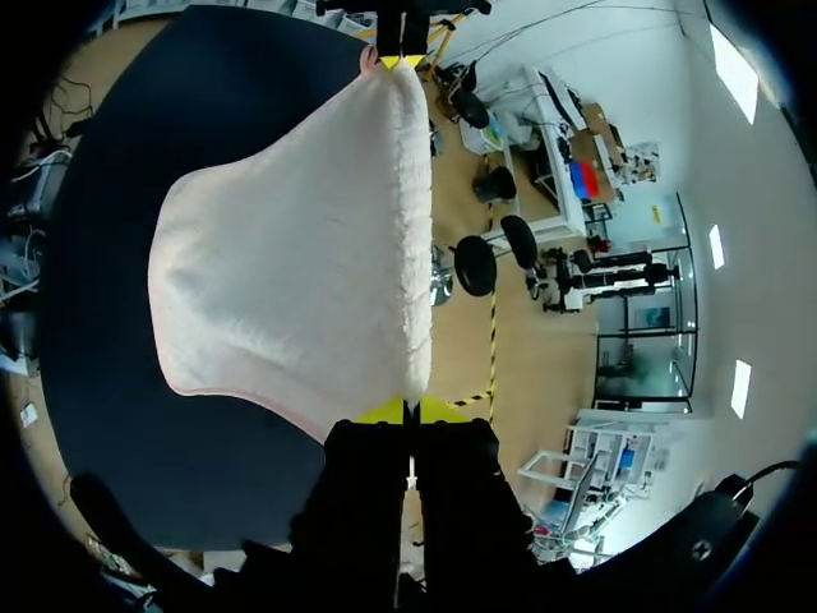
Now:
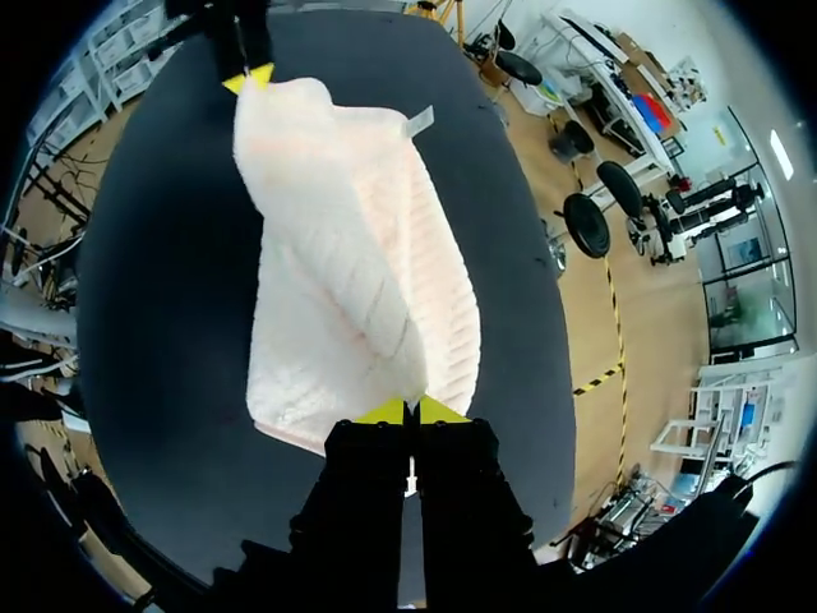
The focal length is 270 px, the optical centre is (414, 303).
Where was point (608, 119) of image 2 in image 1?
[544, 172]
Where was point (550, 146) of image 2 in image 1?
[474, 183]
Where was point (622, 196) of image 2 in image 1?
[518, 247]
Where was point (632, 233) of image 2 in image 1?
[530, 278]
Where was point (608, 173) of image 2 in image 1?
[510, 225]
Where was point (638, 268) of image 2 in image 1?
[528, 311]
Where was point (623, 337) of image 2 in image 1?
[496, 369]
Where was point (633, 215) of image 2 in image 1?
[527, 266]
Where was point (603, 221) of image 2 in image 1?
[493, 265]
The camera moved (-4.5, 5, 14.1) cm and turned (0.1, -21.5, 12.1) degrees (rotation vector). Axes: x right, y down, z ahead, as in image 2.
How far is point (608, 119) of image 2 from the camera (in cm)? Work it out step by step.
Same point in image 1: (544, 172)
Lens distortion: too large to triangulate
Depth by eye ≈ 164.2 cm
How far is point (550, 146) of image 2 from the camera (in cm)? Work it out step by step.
Same point in image 1: (474, 183)
Lens distortion: too large to triangulate
Depth by eye ≈ 148.5 cm
